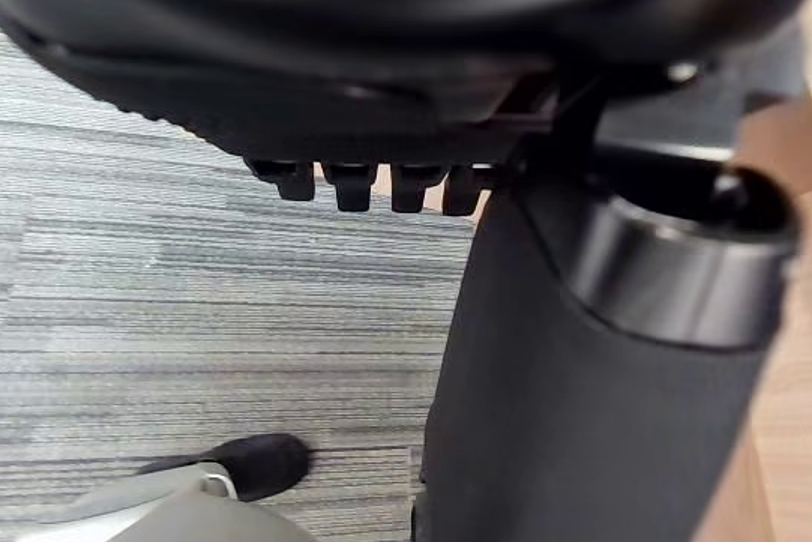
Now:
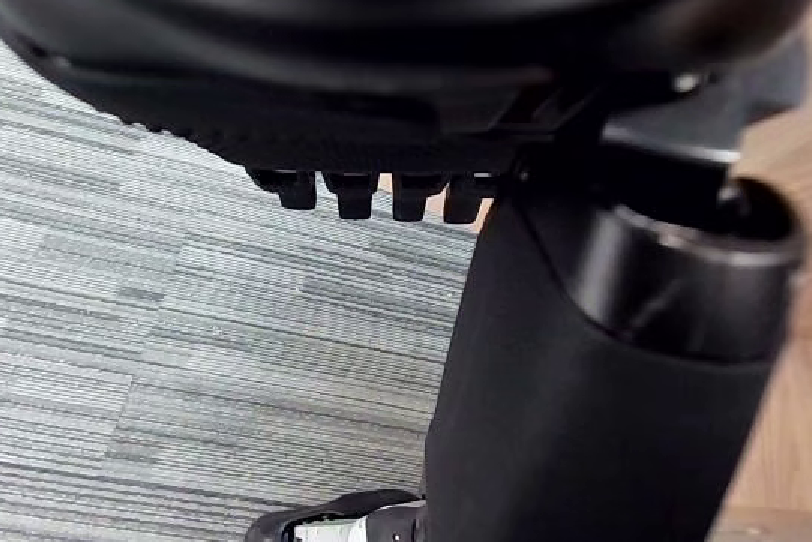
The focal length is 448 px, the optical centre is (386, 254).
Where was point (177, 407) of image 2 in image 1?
[44, 388]
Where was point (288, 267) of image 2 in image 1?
[141, 238]
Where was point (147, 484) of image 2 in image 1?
[25, 462]
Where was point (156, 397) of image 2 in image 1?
[20, 382]
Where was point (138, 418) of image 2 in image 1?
[5, 404]
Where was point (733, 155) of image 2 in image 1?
moved
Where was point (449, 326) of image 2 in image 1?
[316, 270]
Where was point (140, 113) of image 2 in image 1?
on the gripper
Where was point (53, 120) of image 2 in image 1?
out of view
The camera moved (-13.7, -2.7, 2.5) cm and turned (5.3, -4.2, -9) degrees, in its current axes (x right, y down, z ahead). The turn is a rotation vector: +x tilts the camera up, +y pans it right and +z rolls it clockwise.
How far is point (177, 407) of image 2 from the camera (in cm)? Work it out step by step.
Match in image 1: (44, 388)
Lens distortion: small
Without the rotation = (44, 388) rotated by (-5.3, 4.2, 9) degrees = (66, 374)
Shift in x = 66 − 177 = -111 px
Pixels from centre = 66 − 386 = -320 px
Depth = (focal length × move right − pixels from centre × move ahead) / shift = (448 × (-13.7) − (-320) × 2.5) / (-111) = (-6137.6 − (-800)) / (-111) = -5337.6 / (-111) = 48.1 cm
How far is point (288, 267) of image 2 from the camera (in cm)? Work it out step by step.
Match in image 1: (141, 238)
Lens distortion: small
Without the rotation = (141, 238) rotated by (-5.3, 4.2, 9) degrees = (185, 245)
Shift in x = 185 − 288 = -103 px
Pixels from centre = 185 − 386 = -201 px
Depth = (focal length × move right − pixels from centre × move ahead) / shift = (448 × (-13.7) − (-201) × 2.5) / (-103) = (-6137.6 − (-502.5)) / (-103) = -5635.1 / (-103) = 54.7 cm
